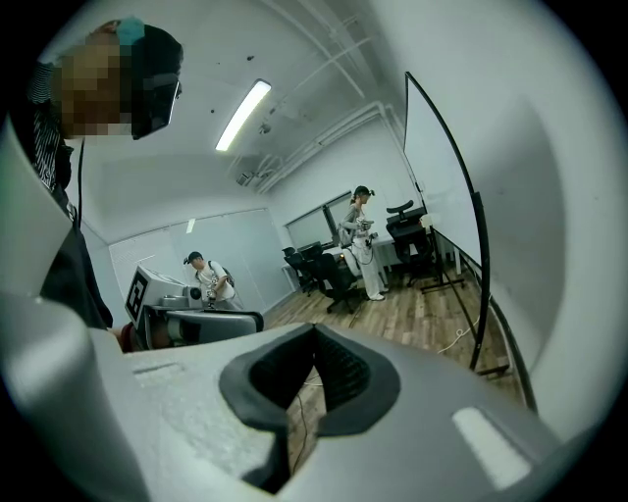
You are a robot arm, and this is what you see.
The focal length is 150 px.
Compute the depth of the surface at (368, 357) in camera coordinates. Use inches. approximately 2.0 inches
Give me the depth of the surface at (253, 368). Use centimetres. approximately 4.5 centimetres
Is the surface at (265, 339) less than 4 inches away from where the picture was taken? yes
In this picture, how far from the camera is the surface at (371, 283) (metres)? approximately 2.089 metres
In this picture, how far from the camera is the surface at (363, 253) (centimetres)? approximately 201.9 centimetres
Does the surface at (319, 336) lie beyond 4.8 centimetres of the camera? yes
